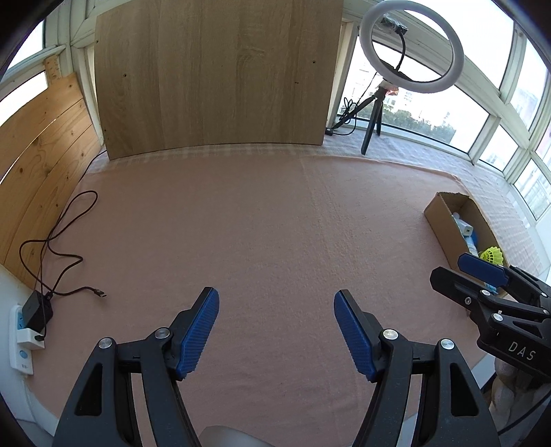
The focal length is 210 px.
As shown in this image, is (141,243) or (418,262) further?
(418,262)

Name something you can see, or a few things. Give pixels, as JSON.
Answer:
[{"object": "dark cable", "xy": [49, 251]}, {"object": "white power strip", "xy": [21, 347]}]

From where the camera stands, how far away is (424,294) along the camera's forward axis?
27.7cm

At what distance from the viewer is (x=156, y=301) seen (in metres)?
0.235

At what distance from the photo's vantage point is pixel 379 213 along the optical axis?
1.214 feet

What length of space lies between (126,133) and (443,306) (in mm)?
742

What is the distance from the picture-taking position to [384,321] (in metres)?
0.250

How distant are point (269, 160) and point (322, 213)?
167 mm

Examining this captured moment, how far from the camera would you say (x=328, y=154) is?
46.8 centimetres

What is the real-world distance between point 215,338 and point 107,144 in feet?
1.678

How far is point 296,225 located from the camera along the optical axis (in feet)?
1.085

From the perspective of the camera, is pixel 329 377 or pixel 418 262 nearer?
pixel 329 377

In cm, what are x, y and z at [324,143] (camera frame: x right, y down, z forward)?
(12.2, -23.0, 49.6)

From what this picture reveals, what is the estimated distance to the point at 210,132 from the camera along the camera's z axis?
16.59 inches

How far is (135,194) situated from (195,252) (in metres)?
0.192

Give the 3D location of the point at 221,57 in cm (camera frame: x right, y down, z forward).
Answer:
(-11.1, -35.6, 30.4)

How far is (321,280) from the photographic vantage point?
11.02 inches
